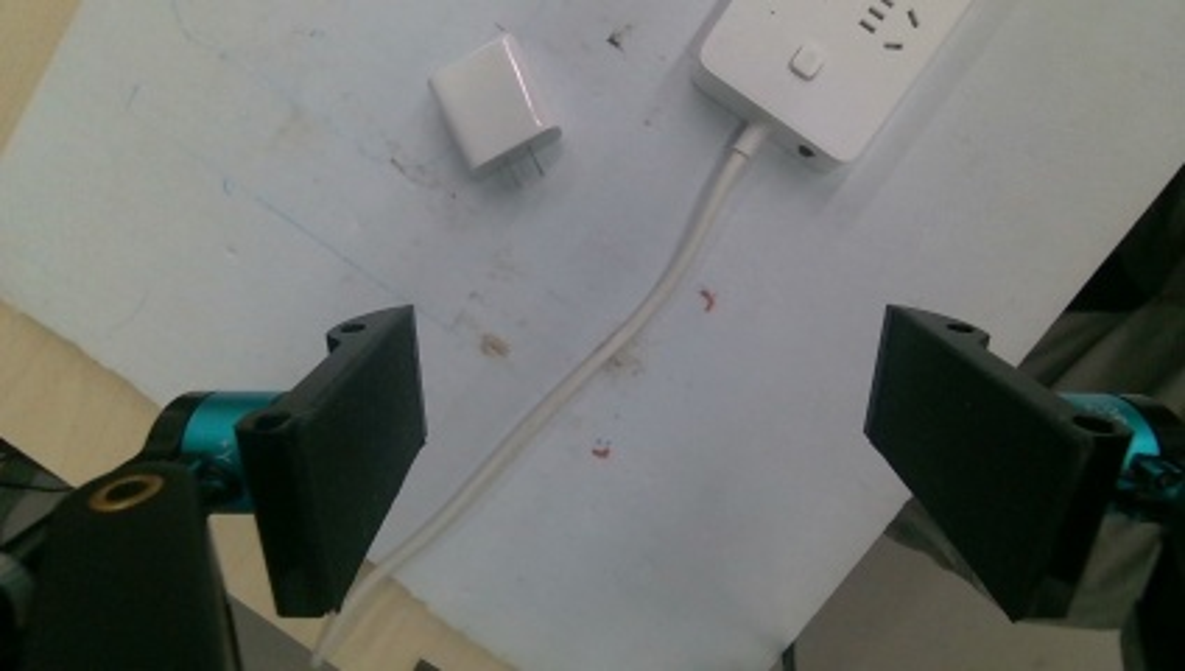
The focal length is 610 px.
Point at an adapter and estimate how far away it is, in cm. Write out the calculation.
Position in the image: (496, 104)
Edges: (468, 57), (517, 155)
Size in pixels = √((517 - 468)² + (155 - 57)²) = 110 px
Real size ≈ 4.9 cm
Depth = focal length × real size / size in pixels = 610 × 4.9 / 110 = 27.2 cm
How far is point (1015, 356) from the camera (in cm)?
30.1
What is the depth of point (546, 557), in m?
0.330
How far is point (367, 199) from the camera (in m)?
0.315
